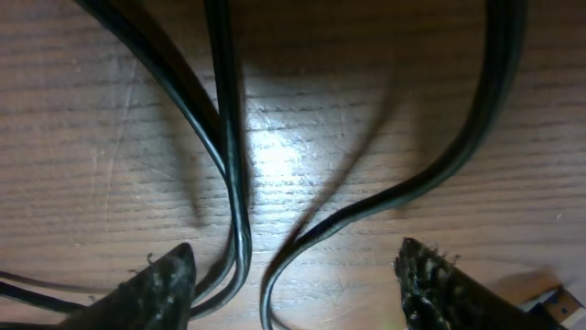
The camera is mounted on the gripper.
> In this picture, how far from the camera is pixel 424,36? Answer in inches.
2.7 inches
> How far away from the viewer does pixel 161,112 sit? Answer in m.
0.078 meters
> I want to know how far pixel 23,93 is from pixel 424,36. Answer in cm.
9.9 centimeters
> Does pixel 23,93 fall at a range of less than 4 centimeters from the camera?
No
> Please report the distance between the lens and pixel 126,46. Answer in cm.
6.7 centimeters
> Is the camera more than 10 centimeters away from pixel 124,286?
No
